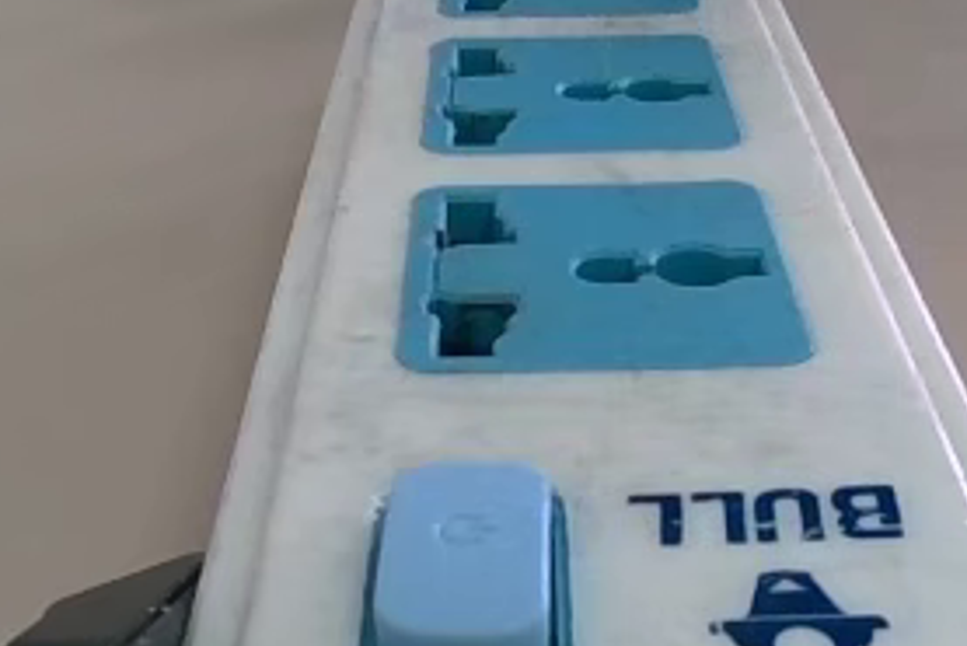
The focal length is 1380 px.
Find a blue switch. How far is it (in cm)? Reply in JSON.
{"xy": [462, 616], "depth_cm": 8.0}
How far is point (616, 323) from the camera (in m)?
0.11
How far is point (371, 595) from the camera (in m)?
0.08
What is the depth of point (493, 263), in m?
0.12
